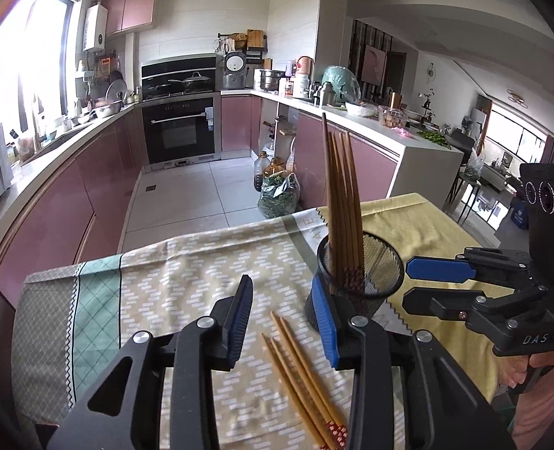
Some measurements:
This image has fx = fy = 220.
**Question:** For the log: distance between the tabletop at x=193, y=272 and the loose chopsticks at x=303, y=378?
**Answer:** Approximately 193 mm.

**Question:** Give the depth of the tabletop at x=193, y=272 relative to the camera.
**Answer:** Approximately 280 mm.

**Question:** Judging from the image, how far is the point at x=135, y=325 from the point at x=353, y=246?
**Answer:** Approximately 268 mm.

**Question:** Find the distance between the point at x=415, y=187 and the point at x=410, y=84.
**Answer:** Approximately 4138 mm.

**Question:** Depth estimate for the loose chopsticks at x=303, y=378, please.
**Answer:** Approximately 183 mm.

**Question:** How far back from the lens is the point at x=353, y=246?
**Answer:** Approximately 214 mm.

